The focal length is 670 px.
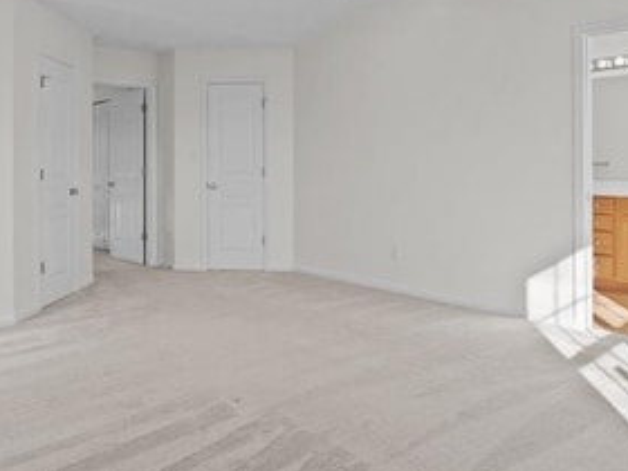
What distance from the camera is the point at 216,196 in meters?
7.08

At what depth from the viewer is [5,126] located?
4637 mm

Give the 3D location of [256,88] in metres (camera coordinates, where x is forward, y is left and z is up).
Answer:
(6.99, 0.62, 1.59)

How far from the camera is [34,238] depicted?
514 centimetres

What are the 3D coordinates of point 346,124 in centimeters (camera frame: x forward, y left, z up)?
(635, -30, 109)

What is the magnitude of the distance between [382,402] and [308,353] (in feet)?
2.91

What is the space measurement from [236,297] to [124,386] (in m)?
2.30

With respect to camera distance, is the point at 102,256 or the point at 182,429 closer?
the point at 182,429

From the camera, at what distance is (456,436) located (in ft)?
9.71

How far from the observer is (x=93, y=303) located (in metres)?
5.47

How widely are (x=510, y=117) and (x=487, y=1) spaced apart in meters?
0.92

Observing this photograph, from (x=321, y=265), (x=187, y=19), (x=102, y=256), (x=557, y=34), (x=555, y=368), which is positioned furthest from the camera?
(x=102, y=256)

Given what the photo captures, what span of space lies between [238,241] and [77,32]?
2696 millimetres

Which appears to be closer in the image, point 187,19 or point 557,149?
point 557,149

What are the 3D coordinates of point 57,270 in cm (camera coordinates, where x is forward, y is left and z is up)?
(562, 218, -27)

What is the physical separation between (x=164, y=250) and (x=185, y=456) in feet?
15.8

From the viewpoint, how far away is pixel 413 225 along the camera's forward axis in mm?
5787

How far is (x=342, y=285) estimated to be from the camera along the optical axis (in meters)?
6.32

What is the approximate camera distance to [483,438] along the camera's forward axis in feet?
9.66

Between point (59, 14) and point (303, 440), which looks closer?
point (303, 440)

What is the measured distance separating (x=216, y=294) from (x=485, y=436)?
10.9 ft

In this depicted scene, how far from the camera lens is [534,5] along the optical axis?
4.71m

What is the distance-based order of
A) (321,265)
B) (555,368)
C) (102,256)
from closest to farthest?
1. (555,368)
2. (321,265)
3. (102,256)
